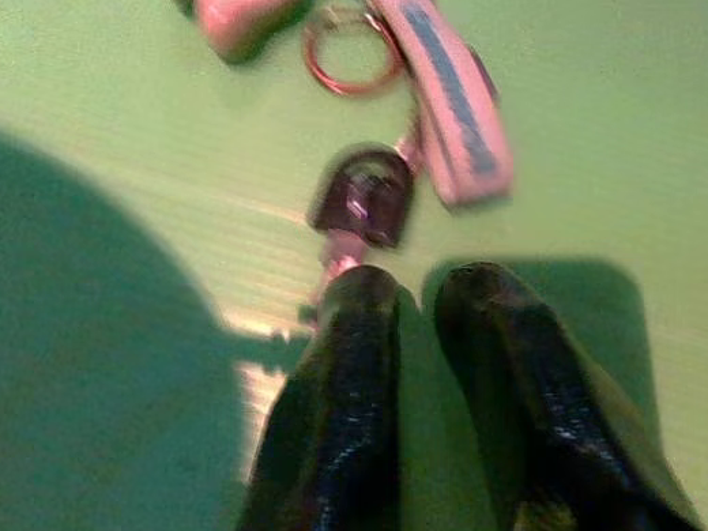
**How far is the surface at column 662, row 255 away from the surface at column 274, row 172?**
About 8.5 centimeters.

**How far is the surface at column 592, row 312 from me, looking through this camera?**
About 11.0 centimeters.

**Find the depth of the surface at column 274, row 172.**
About 11.8 centimeters.

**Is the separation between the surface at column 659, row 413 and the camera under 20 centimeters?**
Yes.

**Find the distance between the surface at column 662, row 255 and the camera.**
About 11.4 centimeters.

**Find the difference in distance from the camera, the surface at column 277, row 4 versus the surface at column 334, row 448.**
About 6.3 centimeters.

